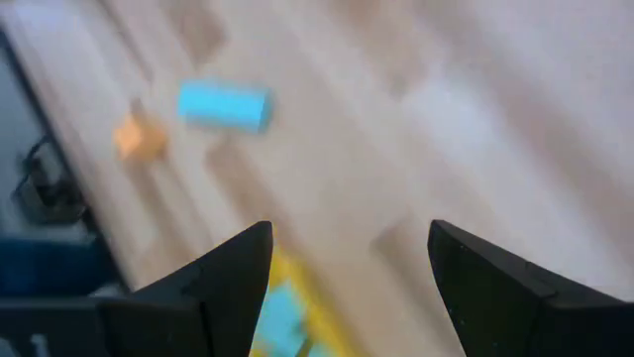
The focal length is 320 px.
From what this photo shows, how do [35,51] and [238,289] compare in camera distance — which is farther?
[35,51]

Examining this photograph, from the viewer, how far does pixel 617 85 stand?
0.698 feet

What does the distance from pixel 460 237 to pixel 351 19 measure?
23.3 cm

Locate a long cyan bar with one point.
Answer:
(223, 106)

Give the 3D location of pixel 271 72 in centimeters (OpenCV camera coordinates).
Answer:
(-4.5, -9.7, 28.9)

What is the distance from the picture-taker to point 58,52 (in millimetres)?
372

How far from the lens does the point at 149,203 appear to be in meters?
0.328

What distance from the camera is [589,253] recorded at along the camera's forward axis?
21.5 centimetres

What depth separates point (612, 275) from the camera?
211 mm

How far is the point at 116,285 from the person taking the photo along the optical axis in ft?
1.105

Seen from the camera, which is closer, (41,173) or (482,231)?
(482,231)

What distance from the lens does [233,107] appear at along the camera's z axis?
284mm

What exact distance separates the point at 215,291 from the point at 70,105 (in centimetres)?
41.7

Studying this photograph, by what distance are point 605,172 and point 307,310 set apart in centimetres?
22.9

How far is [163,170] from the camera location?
0.323 meters

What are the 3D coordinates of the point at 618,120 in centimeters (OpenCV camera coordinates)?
(19.7, -4.0, 21.2)

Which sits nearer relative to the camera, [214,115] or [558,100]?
[558,100]

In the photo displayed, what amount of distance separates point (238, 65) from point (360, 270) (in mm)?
213
